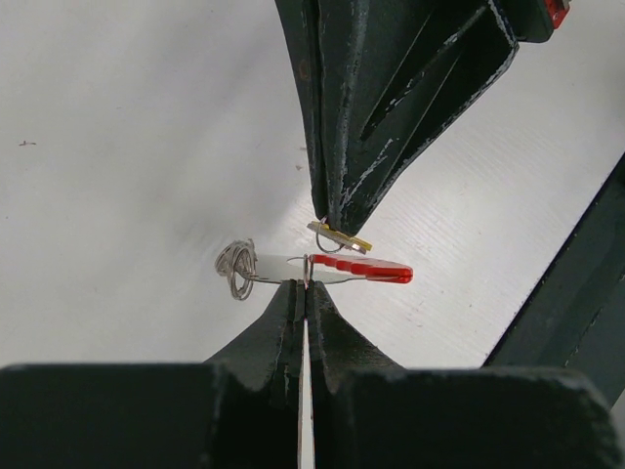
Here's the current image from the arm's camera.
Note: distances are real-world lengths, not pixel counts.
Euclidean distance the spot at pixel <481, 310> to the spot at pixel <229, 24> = 319 mm
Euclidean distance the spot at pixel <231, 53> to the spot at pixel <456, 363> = 322 mm
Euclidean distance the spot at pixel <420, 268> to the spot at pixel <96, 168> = 274 mm
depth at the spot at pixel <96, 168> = 327 mm
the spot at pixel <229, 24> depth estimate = 336 mm
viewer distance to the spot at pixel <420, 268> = 364 mm
